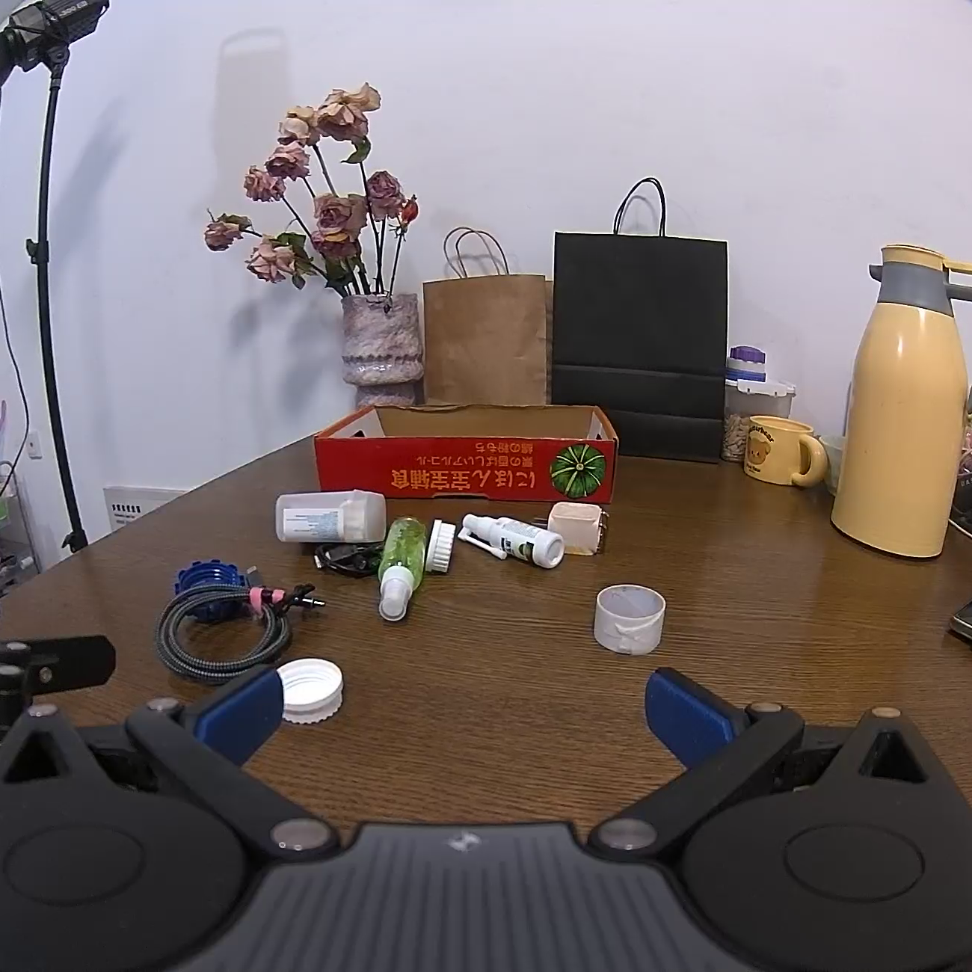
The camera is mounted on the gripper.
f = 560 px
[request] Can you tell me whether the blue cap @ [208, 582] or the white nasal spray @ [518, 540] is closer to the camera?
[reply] The blue cap
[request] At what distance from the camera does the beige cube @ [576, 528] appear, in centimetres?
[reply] Roughly 45.8 centimetres
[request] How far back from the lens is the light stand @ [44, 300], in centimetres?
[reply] Roughly 72.3 centimetres
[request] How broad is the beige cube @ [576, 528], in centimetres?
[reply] Roughly 4.9 centimetres
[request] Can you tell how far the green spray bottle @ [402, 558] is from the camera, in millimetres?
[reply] Roughly 403 millimetres
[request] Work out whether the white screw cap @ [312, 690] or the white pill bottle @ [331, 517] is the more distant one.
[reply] The white pill bottle
